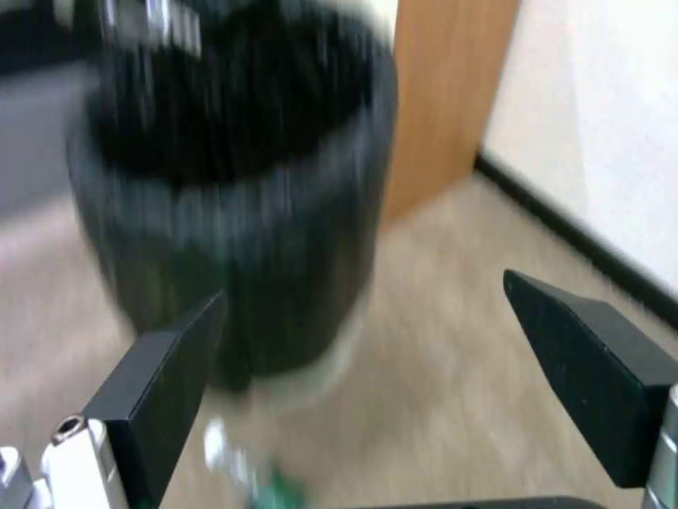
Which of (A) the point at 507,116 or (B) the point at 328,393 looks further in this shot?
(A) the point at 507,116

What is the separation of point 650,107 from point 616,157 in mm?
75

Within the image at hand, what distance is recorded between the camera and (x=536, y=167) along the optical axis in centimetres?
74.7

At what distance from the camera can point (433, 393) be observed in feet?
1.79

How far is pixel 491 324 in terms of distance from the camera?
2.050 feet

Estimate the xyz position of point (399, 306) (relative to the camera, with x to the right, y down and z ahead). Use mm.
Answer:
(113, 77, 642)

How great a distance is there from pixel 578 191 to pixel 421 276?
34.0 centimetres

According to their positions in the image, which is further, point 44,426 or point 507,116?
point 507,116

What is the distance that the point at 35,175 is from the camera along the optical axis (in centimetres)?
71.3

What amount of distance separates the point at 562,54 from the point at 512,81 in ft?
0.34

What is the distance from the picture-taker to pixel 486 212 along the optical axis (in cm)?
80.2

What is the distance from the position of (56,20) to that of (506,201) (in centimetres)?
95.8

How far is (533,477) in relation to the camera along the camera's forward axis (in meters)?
0.48

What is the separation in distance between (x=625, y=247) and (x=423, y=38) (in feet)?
1.58

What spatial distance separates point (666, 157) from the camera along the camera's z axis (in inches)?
22.12

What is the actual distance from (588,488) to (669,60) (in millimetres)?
493

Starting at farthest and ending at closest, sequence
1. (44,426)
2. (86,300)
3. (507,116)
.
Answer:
(507,116) > (86,300) > (44,426)

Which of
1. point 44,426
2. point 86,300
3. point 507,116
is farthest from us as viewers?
point 507,116

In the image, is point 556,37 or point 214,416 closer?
point 214,416

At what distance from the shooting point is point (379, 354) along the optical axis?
1.914 ft

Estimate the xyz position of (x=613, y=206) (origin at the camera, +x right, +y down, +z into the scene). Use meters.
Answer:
(0.517, -0.062, 0.645)

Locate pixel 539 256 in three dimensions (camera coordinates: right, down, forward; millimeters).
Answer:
(425, 9, 726)

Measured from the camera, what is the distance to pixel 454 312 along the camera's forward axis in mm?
637
